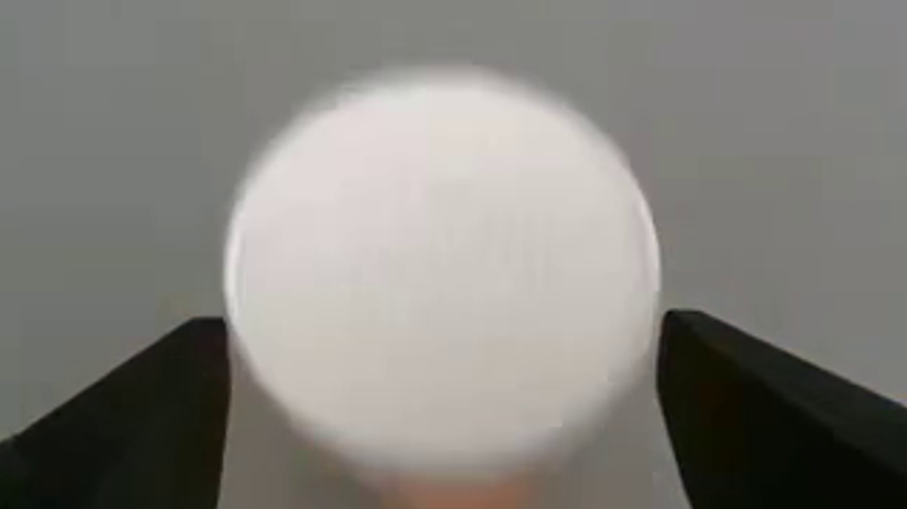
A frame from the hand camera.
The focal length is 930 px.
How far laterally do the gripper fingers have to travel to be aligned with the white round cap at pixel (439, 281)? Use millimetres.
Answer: 4 left
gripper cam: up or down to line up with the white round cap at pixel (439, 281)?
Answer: up
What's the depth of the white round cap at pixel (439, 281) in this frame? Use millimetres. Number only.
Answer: 105
